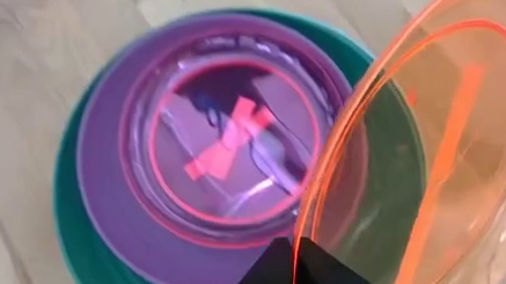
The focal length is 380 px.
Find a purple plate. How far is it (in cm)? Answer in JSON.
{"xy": [217, 102], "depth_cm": 28.3}
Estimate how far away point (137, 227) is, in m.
0.249
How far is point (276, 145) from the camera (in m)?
0.275
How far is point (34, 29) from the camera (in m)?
0.327
